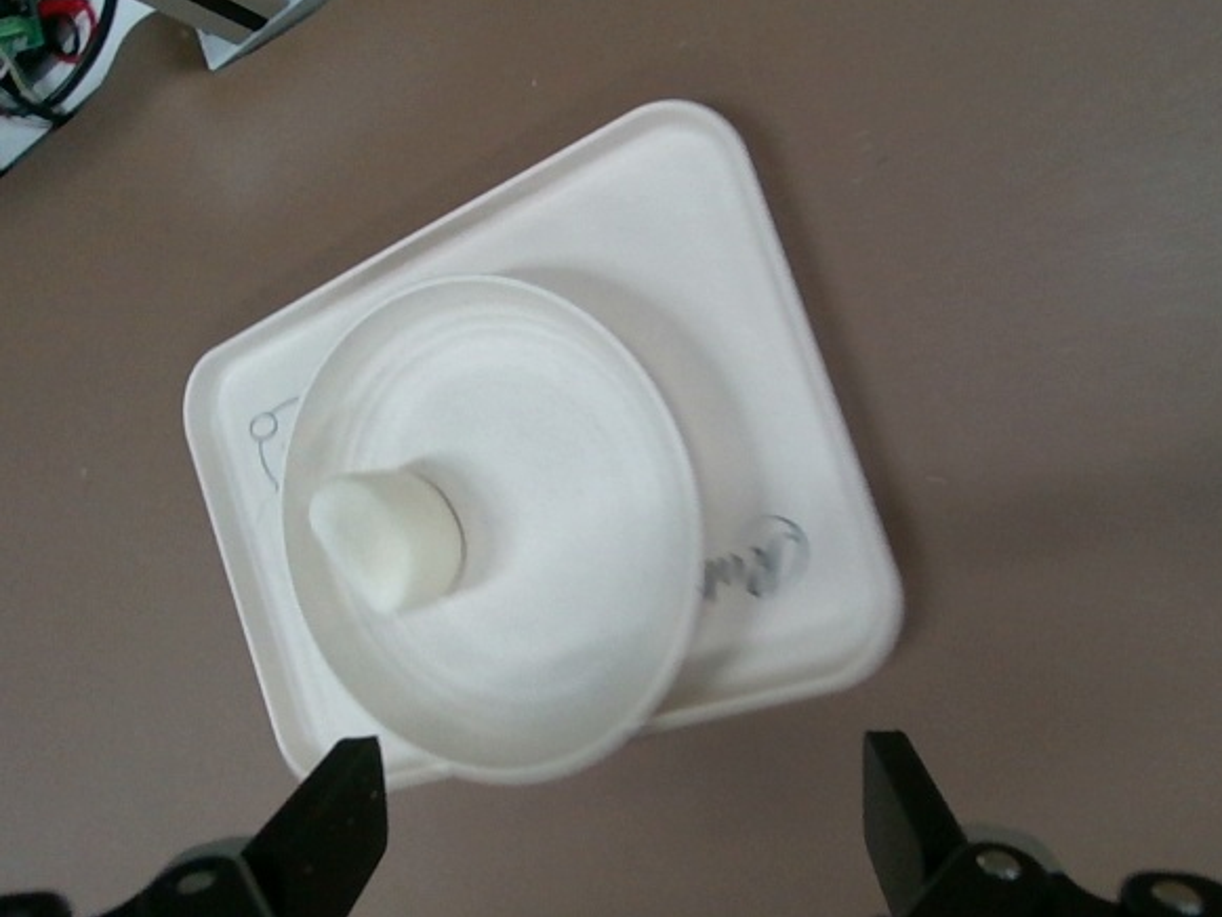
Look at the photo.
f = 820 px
tray (x, y)	(779, 364)
plate (x, y)	(571, 577)
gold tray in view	false
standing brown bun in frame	false
